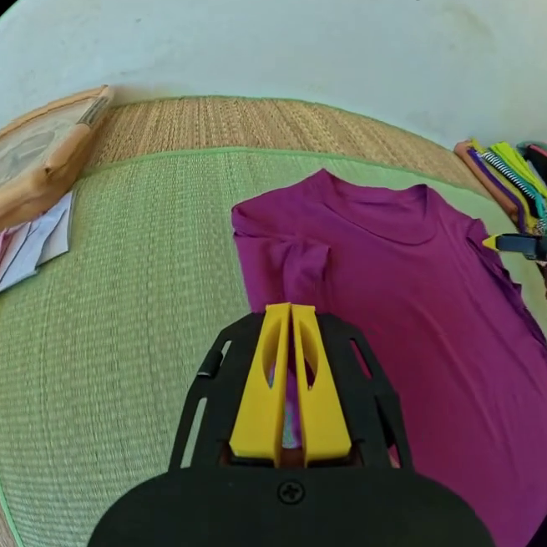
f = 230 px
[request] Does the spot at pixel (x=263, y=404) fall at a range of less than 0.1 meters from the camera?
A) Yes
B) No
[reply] A
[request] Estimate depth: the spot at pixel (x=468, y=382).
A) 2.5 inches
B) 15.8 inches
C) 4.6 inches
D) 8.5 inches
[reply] D
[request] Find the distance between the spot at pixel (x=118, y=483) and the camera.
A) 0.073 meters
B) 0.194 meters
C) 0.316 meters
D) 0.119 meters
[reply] D
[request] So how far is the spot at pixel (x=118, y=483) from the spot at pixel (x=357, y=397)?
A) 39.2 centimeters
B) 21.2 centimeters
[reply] B
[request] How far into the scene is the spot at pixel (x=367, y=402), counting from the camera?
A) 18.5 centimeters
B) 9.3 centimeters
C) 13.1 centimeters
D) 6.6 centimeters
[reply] D
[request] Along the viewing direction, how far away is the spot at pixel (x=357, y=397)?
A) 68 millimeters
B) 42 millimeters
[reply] A
